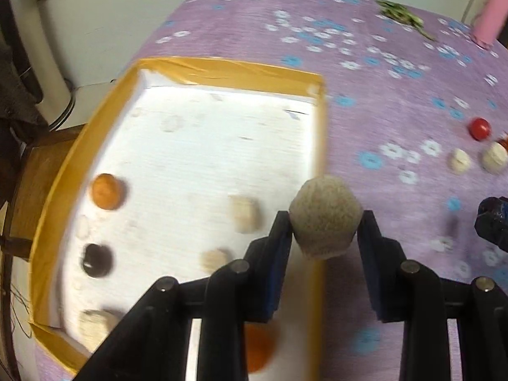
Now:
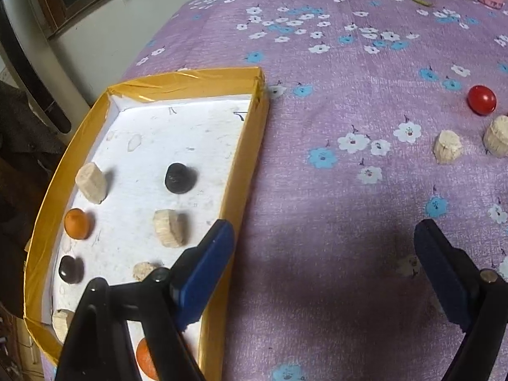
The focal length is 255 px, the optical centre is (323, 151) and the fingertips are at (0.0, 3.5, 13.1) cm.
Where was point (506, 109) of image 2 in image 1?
[495, 138]
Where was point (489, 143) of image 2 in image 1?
[486, 162]
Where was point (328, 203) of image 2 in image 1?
[382, 197]
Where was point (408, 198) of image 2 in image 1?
[436, 197]
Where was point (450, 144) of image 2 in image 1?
[463, 160]
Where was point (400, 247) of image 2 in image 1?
[435, 231]
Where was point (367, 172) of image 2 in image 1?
[405, 175]
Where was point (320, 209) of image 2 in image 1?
[376, 201]
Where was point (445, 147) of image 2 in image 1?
[460, 162]
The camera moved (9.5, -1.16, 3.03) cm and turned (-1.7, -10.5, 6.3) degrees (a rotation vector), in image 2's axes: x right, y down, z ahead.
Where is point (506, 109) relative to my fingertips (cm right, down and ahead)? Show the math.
In image 1: (495, 138)
Lens distortion: too large to triangulate
Depth ≈ 23.2 cm
Right of the camera ≈ 20.9 cm
Down from the camera ≈ -4.8 cm
From the fingertips = (right, down, depth) − fingertips = (20.9, -4.8, 23.2) − (0.0, 3.5, 13.1) = (20.9, -8.3, 10.1) cm
Would closing now pinch that exact spot? no
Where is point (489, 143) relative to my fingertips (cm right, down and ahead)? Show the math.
In image 1: (486, 162)
Lens distortion: too large to triangulate
Depth ≈ 19.6 cm
Right of the camera ≈ 15.2 cm
Down from the camera ≈ -0.7 cm
From the fingertips = (right, down, depth) − fingertips = (15.2, -0.7, 19.6) − (0.0, 3.5, 13.1) = (15.2, -4.2, 6.5) cm
Would closing now pinch that exact spot? no
